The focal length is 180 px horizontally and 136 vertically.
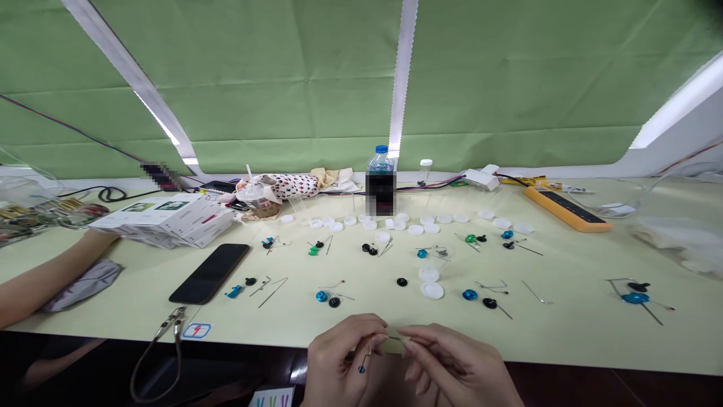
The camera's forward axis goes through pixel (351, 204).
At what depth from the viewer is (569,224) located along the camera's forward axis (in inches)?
17.74

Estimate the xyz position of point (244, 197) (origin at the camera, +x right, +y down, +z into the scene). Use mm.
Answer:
(-289, -25, 484)

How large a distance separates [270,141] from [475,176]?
27.52 inches

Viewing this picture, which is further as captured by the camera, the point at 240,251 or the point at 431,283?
the point at 240,251

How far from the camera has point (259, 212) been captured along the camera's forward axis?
52.8 centimetres

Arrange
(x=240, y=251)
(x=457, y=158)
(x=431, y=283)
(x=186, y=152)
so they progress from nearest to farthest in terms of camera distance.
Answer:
1. (x=431, y=283)
2. (x=240, y=251)
3. (x=457, y=158)
4. (x=186, y=152)

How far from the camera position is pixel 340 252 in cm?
41.6

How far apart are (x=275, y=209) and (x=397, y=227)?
1.200ft

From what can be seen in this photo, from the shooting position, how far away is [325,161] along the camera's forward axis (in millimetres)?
633

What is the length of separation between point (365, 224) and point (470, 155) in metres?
0.456

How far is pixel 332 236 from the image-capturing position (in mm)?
463

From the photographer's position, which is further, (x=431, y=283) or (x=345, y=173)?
(x=345, y=173)

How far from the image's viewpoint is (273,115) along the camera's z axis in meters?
0.549

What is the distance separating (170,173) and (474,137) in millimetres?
1156

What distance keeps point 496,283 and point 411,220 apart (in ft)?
0.762

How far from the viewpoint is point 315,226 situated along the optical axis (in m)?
0.496

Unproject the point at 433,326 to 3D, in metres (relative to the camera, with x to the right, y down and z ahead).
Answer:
(0.091, 0.179, 0.199)

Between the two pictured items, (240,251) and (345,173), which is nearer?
(240,251)

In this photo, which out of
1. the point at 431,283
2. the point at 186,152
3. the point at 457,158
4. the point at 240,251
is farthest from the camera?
the point at 186,152

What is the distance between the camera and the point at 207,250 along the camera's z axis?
0.446 meters

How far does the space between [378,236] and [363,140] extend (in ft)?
1.360

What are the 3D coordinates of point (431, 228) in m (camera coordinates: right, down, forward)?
(0.205, 0.081, 0.460)

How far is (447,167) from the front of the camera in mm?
615
